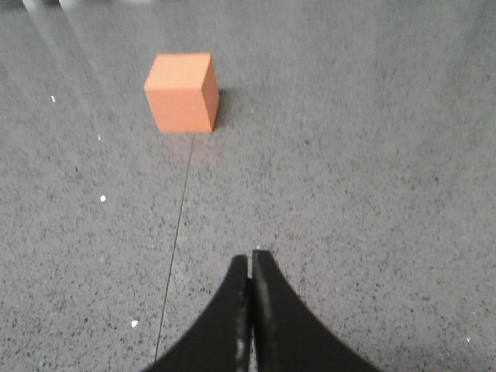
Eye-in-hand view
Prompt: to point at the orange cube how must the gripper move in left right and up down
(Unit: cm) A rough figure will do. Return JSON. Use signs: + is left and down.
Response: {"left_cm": 7, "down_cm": -2}

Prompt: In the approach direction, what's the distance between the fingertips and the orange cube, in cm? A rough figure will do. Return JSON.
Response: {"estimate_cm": 29}

